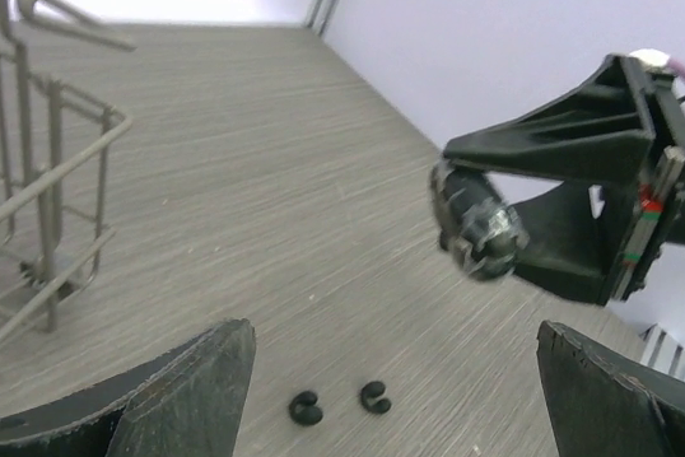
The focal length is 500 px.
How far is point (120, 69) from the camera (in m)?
0.525
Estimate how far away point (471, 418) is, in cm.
44.0
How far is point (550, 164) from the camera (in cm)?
19.7
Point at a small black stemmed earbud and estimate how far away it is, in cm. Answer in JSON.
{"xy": [373, 391], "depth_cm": 39.7}
